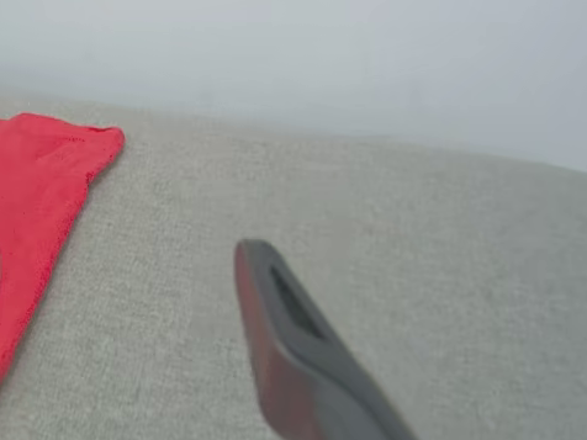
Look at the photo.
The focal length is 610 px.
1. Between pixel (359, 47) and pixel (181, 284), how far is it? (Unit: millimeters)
Approximately 375 millimeters
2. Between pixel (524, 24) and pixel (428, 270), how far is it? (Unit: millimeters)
Approximately 329 millimeters
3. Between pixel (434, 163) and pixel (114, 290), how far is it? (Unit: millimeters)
Approximately 252 millimeters
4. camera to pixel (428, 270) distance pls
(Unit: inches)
Approximately 14.2 inches
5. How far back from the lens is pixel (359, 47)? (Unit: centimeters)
Approximately 61.0 centimeters
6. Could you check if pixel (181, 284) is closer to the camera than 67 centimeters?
Yes
